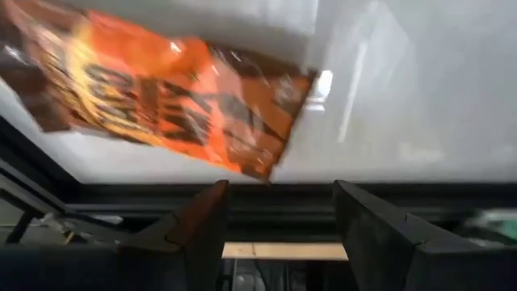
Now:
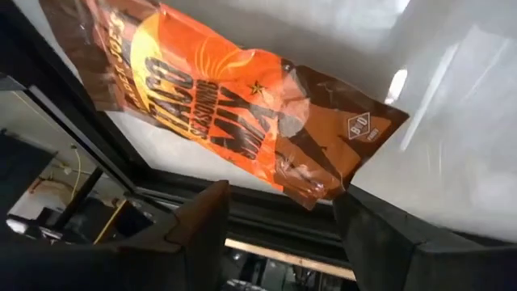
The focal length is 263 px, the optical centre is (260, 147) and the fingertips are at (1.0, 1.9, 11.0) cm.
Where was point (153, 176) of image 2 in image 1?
[85, 191]
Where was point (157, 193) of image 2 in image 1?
[93, 207]
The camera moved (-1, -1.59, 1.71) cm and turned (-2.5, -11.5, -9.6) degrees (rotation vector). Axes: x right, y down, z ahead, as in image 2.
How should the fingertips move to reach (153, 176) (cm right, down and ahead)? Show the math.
Same point in image 1: (85, 191)
Lens distortion: small
Corrected for the turn = (85, 191) rotated by (2.5, 11.5, 9.6) degrees = (150, 153)
Shift in y = 153 − 176 = -23 px
Pixels from centre = 153 − 147 = 6 px
Depth = (focal length × move down − pixels from centre × move ahead) ÷ shift = (263 × (-1.59) − 6 × 1.71) ÷ (-23) = (-418.17 − 10.26) ÷ (-23) = -428.43 ÷ (-23) = 18.6 cm
Right of the camera = (x − centre x) × depth ÷ focal length = (153 − 260) × 18.6 ÷ 263 = -7.6 cm
Down from the camera = (y − centre y) × depth ÷ focal length = (176 − 147) × 18.6 ÷ 263 = 2.1 cm
From the fingertips = (right, down, depth) − fingertips = (-7.6, 2.1, 18.6) − (1.0, 1.9, 11.0) = (-8.6, 0.2, 7.6) cm
Between the fingers? no
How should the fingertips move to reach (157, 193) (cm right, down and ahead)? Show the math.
Same point in image 1: (93, 207)
Lens distortion: small
Corrected for the turn = (93, 207) rotated by (2.5, 11.5, 9.6) degrees = (154, 168)
Shift in y = 168 − 193 = -25 px
Pixels from centre = 168 − 147 = 21 px
Depth = (focal length × move down − pixels from centre × move ahead) ÷ shift = (263 × (-1.59) − 21 × 1.71) ÷ (-25) = (-418.17 − 35.91) ÷ (-25) = -454.08 ÷ (-25) = 18.2 cm
Right of the camera = (x − centre x) × depth ÷ focal length = (157 − 260) × 18.2 ÷ 263 = -7.1 cm
Down from the camera = (y − centre y) × depth ÷ focal length = (193 − 147) × 18.2 ÷ 263 = 3.2 cm
From the fingertips = (right, down, depth) − fingertips = (-7.1, 3.2, 18.2) − (1.0, 1.9, 11.0) = (-8.1, 1.3, 7.2) cm
Between the fingers? no
